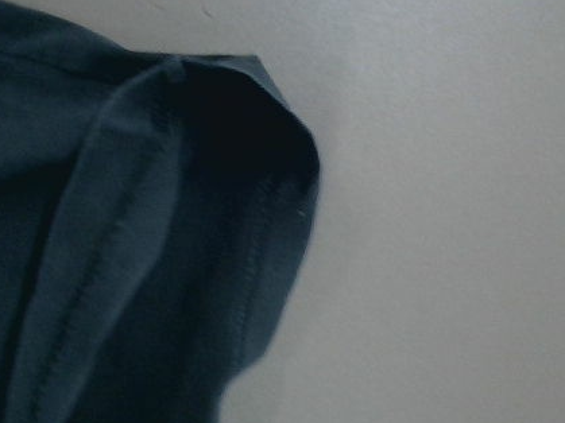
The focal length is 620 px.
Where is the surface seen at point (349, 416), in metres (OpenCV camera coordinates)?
(0.027, 0.081, 0.248)

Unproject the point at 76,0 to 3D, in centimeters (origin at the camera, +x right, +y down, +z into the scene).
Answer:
(-7.4, -7.6, 22.4)

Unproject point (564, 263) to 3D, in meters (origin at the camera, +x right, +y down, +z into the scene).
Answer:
(0.124, 0.023, 0.273)

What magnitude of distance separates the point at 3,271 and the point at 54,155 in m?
0.043

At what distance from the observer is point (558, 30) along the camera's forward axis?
0.273 meters

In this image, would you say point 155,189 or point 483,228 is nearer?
point 155,189

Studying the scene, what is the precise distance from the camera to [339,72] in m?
0.246

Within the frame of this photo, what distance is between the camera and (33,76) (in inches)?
8.50

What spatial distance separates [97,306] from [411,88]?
148mm

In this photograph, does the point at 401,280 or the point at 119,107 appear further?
the point at 401,280

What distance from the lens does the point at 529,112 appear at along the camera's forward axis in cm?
26.9

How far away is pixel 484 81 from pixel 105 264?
0.171 metres

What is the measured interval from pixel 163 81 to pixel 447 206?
0.409 feet

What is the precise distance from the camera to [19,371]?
0.210 m

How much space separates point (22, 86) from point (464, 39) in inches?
6.90

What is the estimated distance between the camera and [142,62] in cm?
21.9

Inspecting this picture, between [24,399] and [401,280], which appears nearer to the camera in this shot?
[24,399]

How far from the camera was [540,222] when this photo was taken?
0.270 m

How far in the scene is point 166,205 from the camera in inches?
8.55

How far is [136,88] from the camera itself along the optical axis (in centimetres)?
21.5

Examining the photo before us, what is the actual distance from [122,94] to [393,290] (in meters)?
0.129
